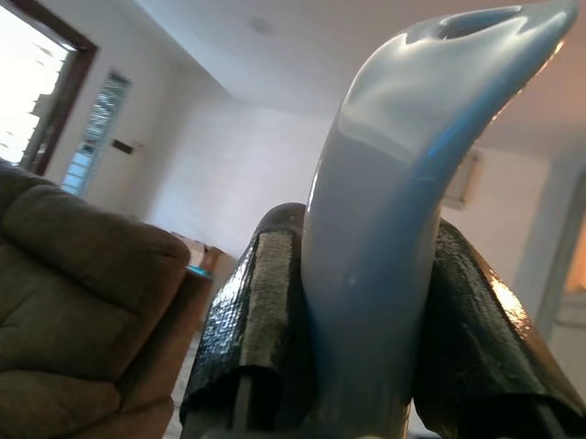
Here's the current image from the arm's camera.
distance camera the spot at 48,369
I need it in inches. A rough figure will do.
33 in.
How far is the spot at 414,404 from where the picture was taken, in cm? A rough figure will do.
7 cm.
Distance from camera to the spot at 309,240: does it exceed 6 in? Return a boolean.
False
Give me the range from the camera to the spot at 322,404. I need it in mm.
63 mm.
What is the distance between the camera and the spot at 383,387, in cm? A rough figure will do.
6 cm.
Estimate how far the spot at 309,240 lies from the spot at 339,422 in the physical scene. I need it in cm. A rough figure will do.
3 cm.
